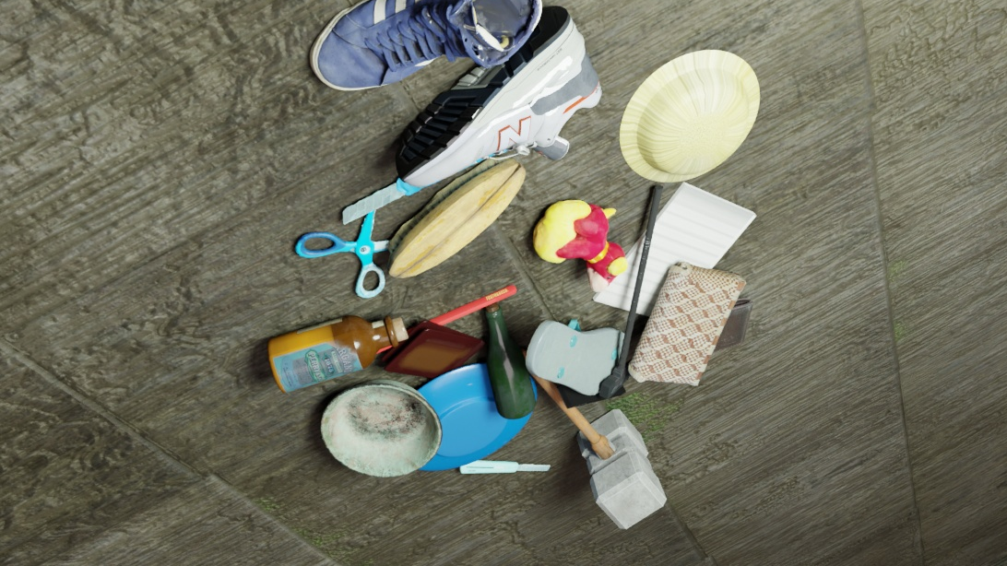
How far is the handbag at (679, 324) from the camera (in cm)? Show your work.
Edge pixels: (710, 269), (662, 382)
Actual size across the line of sight: about 17.5 cm
Apparent size = sqrt((710 - 662)^2 + (382 - 269)^2) = 123 px
Focal length: about 850 px
Depth = focal length * actual size / apparent size = 850 * 17.5 / 123 = 120.9 cm
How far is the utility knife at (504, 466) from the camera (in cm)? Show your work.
Edge pixels: (459, 466), (550, 466)
Actual size across the line of sight: about 14.4 cm
Apparent size = 550 - 459 = 91 px
Depth = focal length * actual size / apparent size = 850 * 14.4 / 91 = 134.5 cm
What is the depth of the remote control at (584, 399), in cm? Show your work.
Edge pixels: (558, 391), (625, 393)
Actual size across the line of sight: about 9.7 cm
Apparent size = sqrt((625 - 558)^2 + (393 - 391)^2) = 67 px
Depth = focal length * actual size / apparent size = 850 * 9.7 / 67 = 123.1 cm
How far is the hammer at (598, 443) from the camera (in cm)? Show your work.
Edge pixels: (550, 382), (625, 529)
Actual size across the line of sight: about 24.3 cm
Apparent size = sqrt((625 - 550)^2 + (529 - 382)^2) = 165 px
Depth = focal length * actual size / apparent size = 850 * 24.3 / 165 = 125.2 cm
